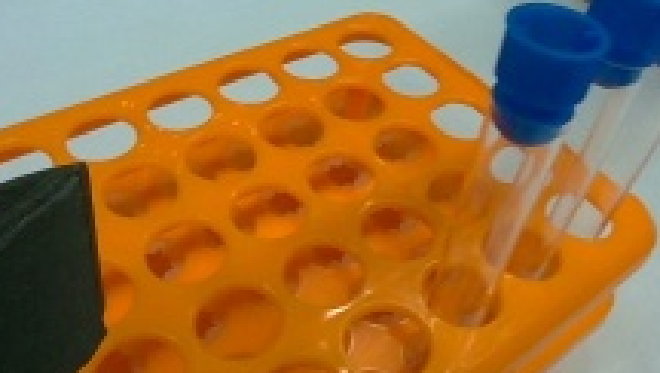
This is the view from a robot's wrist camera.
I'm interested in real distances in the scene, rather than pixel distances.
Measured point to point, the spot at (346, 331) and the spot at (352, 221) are 3.0 centimeters apart.
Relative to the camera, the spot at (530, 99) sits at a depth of 10.5 centimeters.
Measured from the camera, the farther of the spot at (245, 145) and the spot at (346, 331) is the spot at (245, 145).
